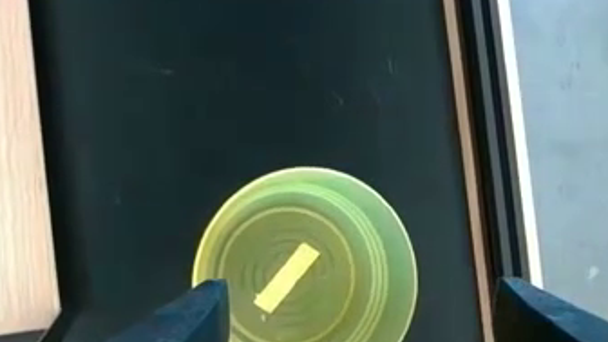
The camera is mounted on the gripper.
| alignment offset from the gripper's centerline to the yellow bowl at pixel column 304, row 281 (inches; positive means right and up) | (-0.8, -3.9) |
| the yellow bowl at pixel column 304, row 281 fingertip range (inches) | 9.1 |
